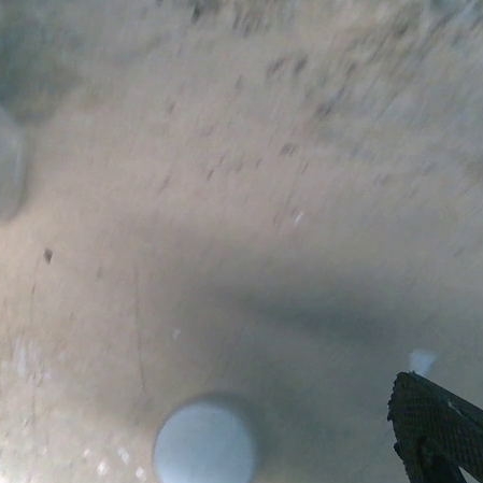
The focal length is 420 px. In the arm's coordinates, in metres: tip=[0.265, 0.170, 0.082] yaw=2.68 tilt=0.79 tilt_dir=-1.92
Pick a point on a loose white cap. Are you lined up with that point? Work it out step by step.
Loose white cap: at (204, 453)
Spot straight below the gripper: (210, 393)
Error right in the picture ≈ -0.003 m
Error up in the picture ≈ -0.021 m
Picture right, in the arm's axes = (cos(yaw), sin(yaw)) = (cos(2.68), sin(2.68)) = (-0.895, 0.445)
Picture up, in the arm's axes = (-sin(yaw), cos(yaw)) = (-0.445, -0.895)
Move = error right * picture right + error up * picture up = -0.003 * (-0.895, 0.445) + (-0.021) * (-0.445, -0.895) = (0.012, 0.017) m
New position = tip + move = (0.265, 0.170) + (0.012, 0.017) = (0.277, 0.187) m
Distance to move = sqrt(0.012^2 + 0.017^2) = 0.021 m
Lined up (within 0.02 m)? 0.021 >= 0.02, so no
